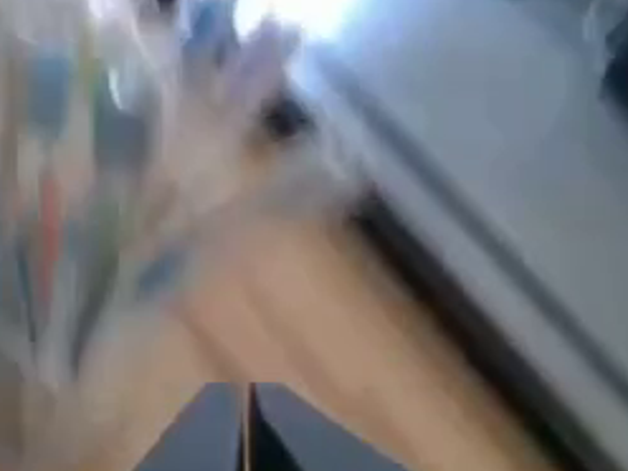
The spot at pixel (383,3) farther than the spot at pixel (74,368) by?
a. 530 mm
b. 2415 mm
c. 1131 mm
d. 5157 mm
b.
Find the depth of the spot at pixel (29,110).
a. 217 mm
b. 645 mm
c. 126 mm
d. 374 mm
a.
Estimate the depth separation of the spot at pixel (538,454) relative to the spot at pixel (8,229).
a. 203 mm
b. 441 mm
a.
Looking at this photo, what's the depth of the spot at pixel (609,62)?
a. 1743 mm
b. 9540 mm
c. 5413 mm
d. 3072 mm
d.
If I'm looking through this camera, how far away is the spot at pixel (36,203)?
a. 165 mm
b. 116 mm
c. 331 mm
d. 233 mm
d.
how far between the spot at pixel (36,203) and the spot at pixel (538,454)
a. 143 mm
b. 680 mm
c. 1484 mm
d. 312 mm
d.
